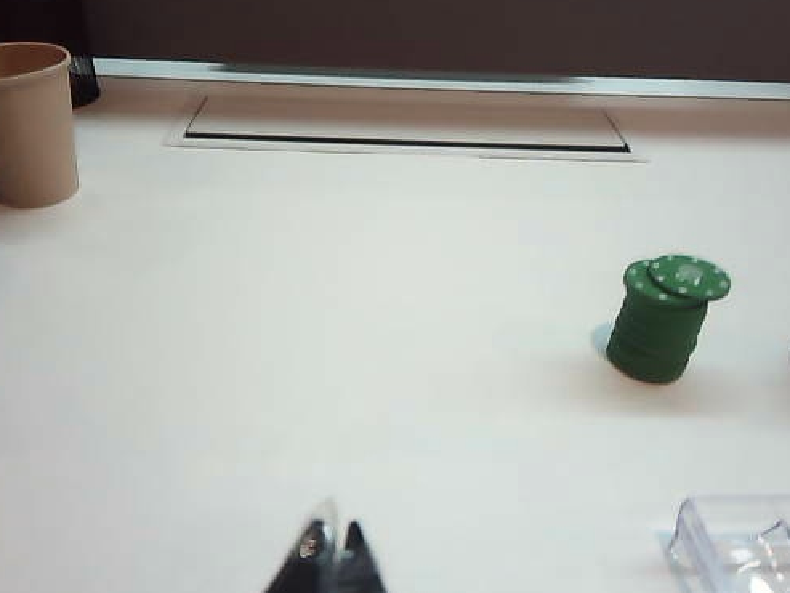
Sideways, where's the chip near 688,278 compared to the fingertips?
right 14.5 cm

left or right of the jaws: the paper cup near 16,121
left

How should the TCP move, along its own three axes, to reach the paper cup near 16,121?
left 23.5 cm, then down 6.5 cm, then forward 37.3 cm

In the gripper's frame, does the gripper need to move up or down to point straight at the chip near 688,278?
down

